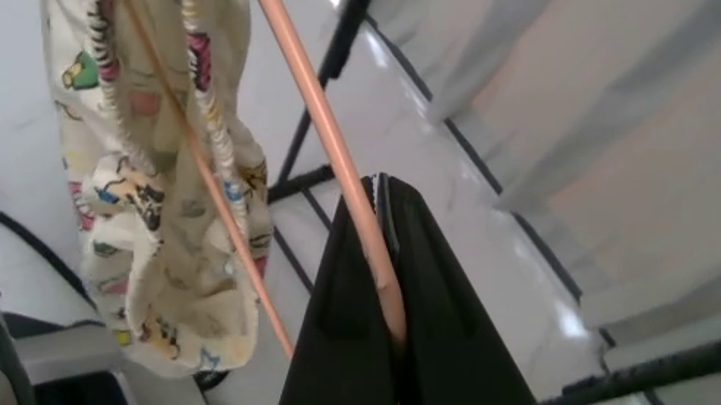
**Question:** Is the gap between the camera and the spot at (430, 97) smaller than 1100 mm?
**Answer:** no

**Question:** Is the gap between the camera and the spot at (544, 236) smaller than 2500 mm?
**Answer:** yes

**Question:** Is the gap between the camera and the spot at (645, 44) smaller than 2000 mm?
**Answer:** yes

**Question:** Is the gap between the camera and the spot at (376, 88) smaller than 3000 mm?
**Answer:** yes

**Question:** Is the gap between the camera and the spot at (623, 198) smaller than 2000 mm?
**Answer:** yes

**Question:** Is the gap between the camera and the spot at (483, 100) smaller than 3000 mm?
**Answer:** yes

